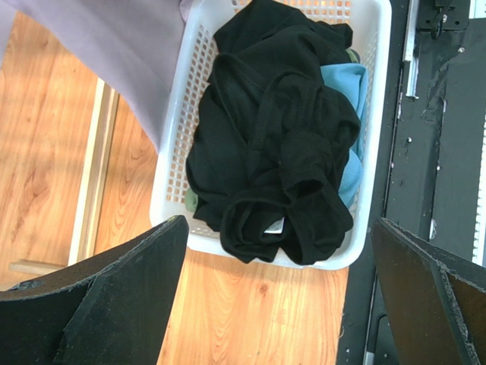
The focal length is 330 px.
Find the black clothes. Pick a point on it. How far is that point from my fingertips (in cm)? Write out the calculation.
Where the fingertips would meet: at (279, 226), depth ≈ 14.9 cm
Black clothes: at (272, 145), depth ≈ 32.6 cm
Forward = object depth − fingertip depth = 32.6 − 14.9 = 17.7 cm
Right of the fingertips ≈ -0.8 cm
Down from the fingertips ≈ -5.8 cm
Straight-line distance = √(forward² + right² + down²) = √(17.7² + (-0.8)² + (-5.8)²) = 18.6 cm
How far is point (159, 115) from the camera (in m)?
0.43
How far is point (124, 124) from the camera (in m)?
0.56
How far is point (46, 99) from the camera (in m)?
0.60
